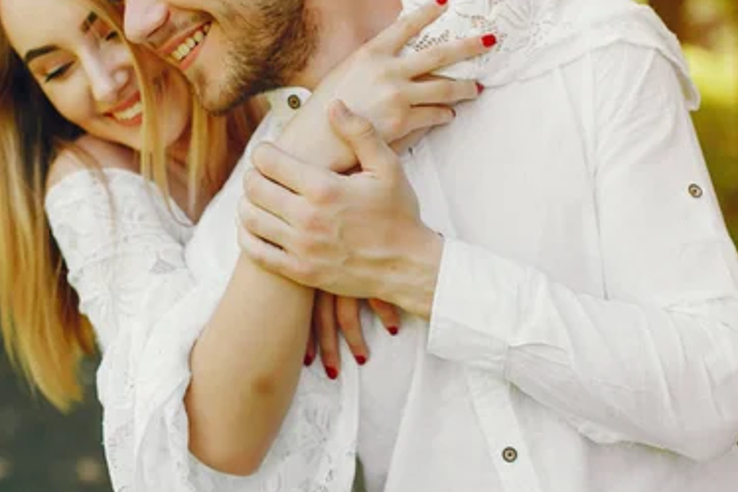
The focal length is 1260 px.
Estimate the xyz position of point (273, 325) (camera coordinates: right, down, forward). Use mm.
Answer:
(-153, 126, 2030)

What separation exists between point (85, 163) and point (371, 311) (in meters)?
0.87

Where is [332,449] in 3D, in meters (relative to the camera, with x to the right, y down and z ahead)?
(-0.06, 0.34, 2.15)

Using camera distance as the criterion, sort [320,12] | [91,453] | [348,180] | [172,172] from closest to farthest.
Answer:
[348,180]
[320,12]
[172,172]
[91,453]

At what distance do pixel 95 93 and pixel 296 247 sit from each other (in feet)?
2.88

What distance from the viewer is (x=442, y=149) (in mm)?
2171

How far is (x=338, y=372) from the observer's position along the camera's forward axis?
2.16 meters

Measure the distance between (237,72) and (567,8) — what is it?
0.59 metres

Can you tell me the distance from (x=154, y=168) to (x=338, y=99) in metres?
0.73

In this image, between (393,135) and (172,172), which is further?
(172,172)

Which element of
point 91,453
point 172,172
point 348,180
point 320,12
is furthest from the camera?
point 91,453

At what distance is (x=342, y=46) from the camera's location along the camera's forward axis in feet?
7.77

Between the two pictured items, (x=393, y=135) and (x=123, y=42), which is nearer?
(x=393, y=135)

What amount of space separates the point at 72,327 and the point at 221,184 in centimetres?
48

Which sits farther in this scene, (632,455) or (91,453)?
(91,453)

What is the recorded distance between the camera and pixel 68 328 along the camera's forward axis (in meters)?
2.87

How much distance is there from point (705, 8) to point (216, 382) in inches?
1099

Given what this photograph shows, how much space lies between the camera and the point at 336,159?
2.05 metres

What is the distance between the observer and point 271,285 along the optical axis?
204cm

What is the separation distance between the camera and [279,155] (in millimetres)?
2039

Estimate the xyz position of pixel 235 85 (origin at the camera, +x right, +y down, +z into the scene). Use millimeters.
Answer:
(-241, -289, 2275)

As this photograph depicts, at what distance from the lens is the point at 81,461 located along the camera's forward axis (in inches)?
238

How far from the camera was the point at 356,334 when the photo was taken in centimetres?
212
